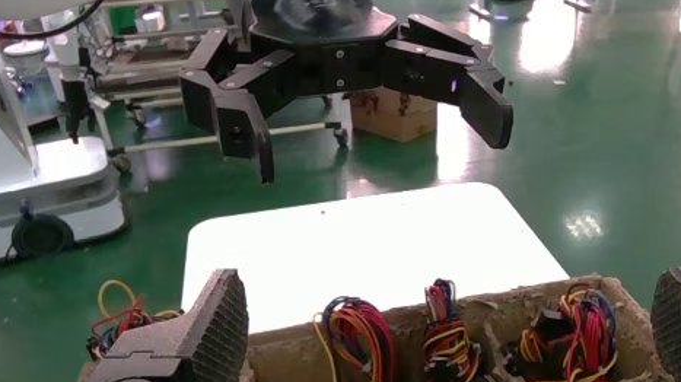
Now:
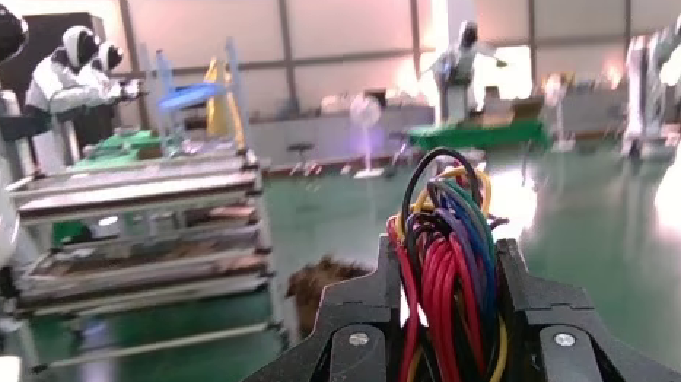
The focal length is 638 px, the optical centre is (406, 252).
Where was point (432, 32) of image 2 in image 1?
out of view
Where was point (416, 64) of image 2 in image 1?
out of view
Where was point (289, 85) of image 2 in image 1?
out of view
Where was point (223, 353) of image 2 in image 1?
[280, 149]
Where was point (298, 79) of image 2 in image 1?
out of view
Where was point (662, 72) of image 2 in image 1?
out of view
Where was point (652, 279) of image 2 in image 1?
out of view
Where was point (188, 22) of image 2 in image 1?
out of view
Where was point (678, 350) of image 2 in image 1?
out of view
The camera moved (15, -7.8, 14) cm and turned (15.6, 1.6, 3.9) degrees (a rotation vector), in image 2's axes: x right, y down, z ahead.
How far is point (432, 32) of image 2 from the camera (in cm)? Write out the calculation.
In image 1: out of view, so can't triangulate
Estimated depth ≈ 727.6 cm
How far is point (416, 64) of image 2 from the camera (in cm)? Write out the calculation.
In image 1: out of view, so can't triangulate
Estimated depth ≈ 738.9 cm
